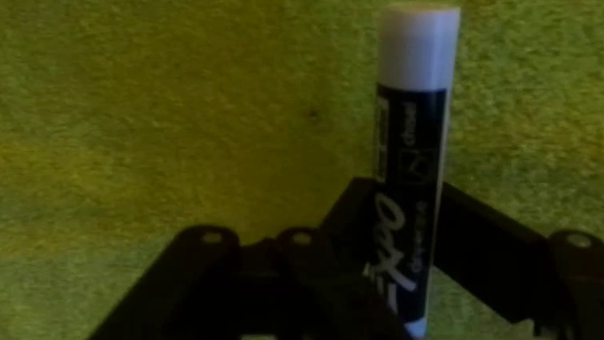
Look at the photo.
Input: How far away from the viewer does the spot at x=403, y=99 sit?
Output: 0.135 m
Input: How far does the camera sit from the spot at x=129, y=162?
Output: 0.204 m
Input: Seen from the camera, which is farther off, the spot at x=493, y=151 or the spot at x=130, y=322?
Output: The spot at x=493, y=151
